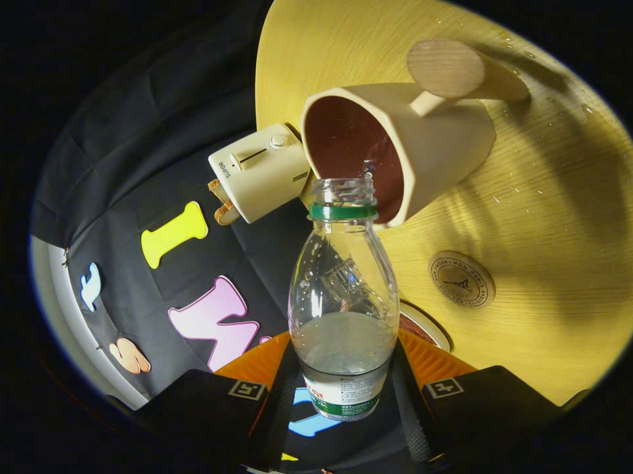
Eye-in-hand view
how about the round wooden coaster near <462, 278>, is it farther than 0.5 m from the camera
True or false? False.
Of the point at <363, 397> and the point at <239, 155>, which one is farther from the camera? point at <239, 155>
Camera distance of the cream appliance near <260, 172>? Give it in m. 0.315
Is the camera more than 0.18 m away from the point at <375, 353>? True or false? False.
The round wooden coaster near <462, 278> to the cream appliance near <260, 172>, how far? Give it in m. 0.335
